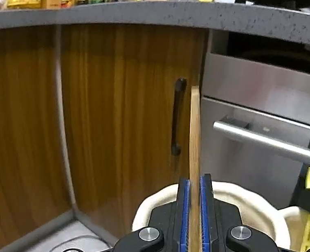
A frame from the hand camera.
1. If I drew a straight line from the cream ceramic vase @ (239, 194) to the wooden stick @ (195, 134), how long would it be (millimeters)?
From the cream ceramic vase @ (239, 194) to the wooden stick @ (195, 134) it is 47 mm.
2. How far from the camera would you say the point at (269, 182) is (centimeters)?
The camera sees the point at (269, 182) at a depth of 39.4 cm.
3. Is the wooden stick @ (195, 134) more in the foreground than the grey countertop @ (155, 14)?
Yep.
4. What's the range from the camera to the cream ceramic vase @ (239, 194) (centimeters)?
The distance between the lens and the cream ceramic vase @ (239, 194) is 14.8 cm.
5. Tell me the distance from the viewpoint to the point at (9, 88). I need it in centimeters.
The estimated depth of the point at (9, 88) from the camera is 60.4 cm.
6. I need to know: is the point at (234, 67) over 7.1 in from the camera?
Yep.
